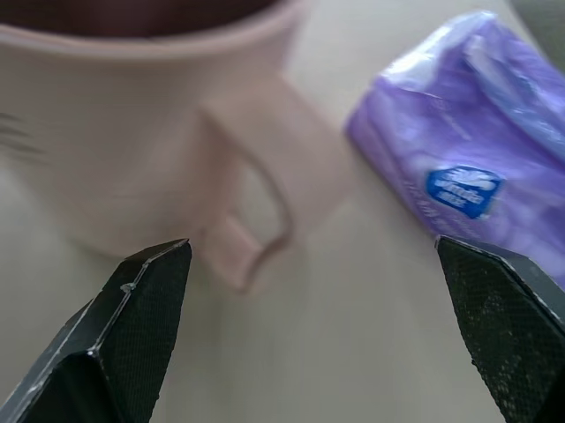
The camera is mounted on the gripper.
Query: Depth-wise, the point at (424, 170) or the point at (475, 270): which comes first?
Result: the point at (475, 270)
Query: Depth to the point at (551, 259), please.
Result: 14.2 cm
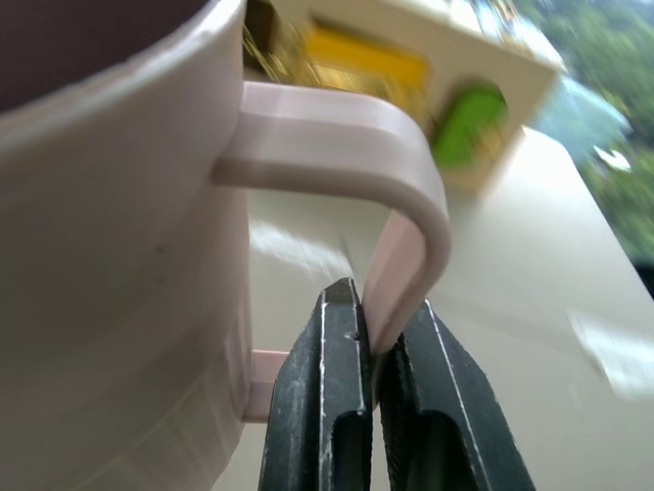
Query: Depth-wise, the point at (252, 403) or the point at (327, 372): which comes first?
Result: the point at (327, 372)
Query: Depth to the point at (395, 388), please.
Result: 6.6 cm
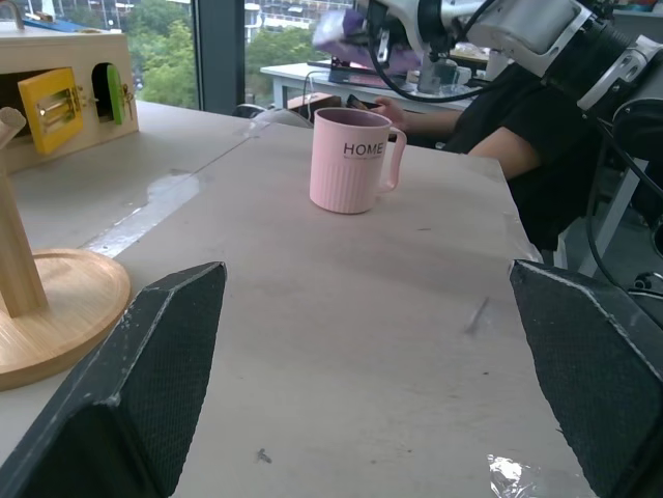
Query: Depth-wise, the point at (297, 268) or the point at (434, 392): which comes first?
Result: the point at (434, 392)
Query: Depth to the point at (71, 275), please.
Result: 27.7 cm
